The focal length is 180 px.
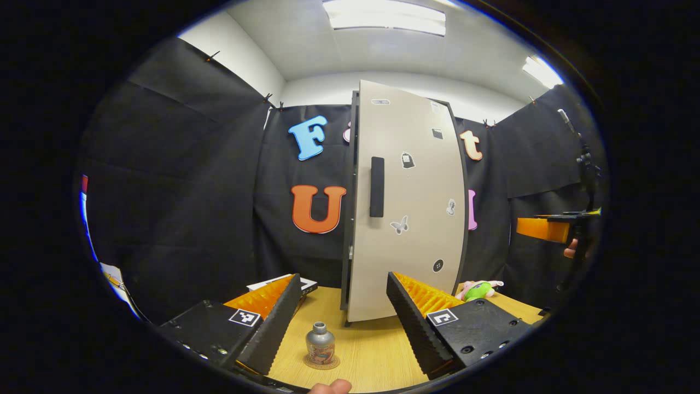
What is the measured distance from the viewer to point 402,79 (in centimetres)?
148.4

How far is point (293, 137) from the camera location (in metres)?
1.064

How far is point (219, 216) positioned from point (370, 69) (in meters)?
2.267

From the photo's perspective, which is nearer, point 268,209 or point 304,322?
point 304,322

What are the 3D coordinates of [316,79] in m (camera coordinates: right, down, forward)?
(-0.385, -1.598, 1.606)

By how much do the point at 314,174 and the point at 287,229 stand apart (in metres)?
0.389

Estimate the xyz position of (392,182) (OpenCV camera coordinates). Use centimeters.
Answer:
(10.4, -4.2, 40.2)

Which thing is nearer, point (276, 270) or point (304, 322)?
point (304, 322)

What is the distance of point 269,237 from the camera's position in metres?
0.928

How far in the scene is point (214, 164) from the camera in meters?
0.688

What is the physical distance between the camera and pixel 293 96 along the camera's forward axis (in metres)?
1.586

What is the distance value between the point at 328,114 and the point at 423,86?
124.0cm

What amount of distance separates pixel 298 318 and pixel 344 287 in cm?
26.9

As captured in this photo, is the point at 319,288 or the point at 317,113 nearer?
the point at 319,288

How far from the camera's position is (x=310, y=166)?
1.019 m

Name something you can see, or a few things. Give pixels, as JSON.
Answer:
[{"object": "coaster", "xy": [333, 363]}]

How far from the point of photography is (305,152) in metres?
1.037

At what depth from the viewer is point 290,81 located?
164.8 centimetres
